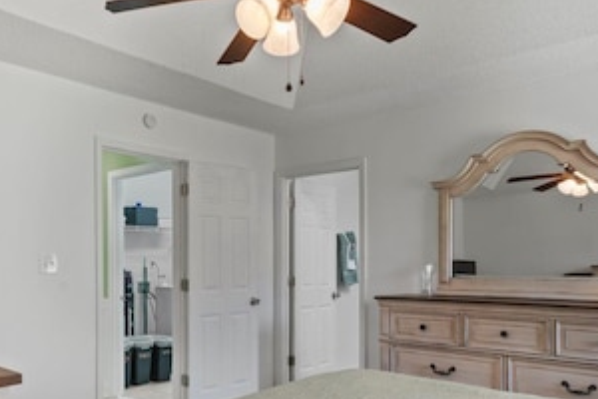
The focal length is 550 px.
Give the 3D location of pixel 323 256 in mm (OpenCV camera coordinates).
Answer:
(199, 565, 5403)

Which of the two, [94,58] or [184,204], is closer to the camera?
[94,58]

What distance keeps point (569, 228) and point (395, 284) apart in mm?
1110

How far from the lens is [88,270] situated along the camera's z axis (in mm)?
3263

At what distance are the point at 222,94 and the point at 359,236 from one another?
60.0 inches

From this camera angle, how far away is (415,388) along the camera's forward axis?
2.17m

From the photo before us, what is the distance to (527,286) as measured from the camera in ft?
12.2

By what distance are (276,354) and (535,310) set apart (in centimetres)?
222

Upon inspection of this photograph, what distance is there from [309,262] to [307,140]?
1123 millimetres

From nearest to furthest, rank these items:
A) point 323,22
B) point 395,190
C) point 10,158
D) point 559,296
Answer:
point 323,22, point 10,158, point 559,296, point 395,190

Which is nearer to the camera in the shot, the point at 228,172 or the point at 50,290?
the point at 50,290

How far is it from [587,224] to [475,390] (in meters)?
1.84

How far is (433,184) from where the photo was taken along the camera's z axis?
160 inches

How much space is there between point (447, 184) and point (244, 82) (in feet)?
4.99

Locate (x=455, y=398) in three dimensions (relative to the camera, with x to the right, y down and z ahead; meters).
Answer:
(0.54, 0.72, 2.06)

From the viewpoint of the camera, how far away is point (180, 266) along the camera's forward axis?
404 centimetres

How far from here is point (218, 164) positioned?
437cm

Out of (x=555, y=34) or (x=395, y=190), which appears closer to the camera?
(x=555, y=34)

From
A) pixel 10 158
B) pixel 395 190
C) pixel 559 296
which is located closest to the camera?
pixel 10 158

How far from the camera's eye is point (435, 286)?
4.00m

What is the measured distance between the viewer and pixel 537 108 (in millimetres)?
3850

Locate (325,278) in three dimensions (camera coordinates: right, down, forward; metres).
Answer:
(0.22, 0.78, 5.45)

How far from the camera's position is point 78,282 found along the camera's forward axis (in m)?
3.19
